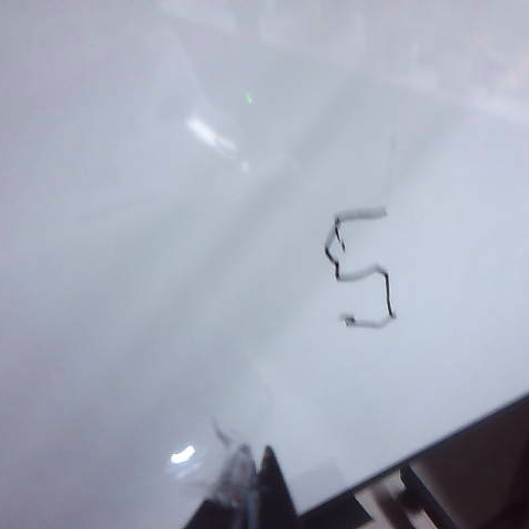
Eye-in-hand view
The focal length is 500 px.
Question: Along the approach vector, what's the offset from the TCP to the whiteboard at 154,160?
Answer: That'd be 16.9 centimetres.

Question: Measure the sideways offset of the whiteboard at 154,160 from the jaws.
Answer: 6.3 centimetres left, roughly.

